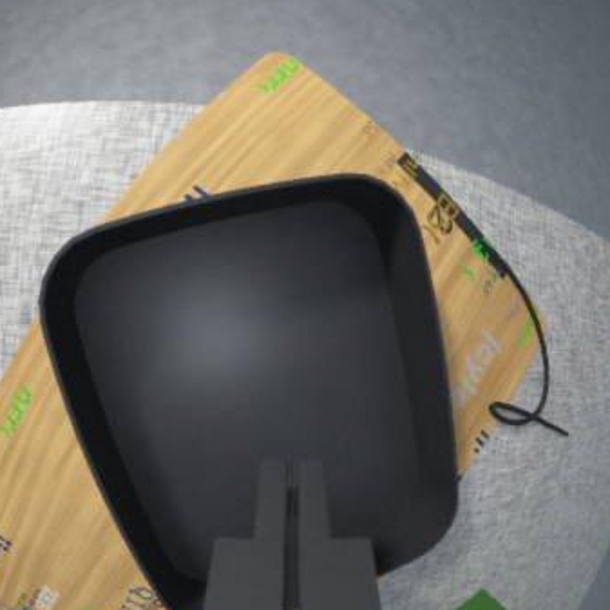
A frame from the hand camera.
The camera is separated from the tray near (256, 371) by 19.9 centimeters.
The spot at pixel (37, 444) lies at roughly 16.4 centimeters from the camera.
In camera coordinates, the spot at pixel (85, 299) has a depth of 17.4 centimeters.
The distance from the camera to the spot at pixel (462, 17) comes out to 131.3 centimeters.
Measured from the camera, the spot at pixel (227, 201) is 16.0 centimeters away.
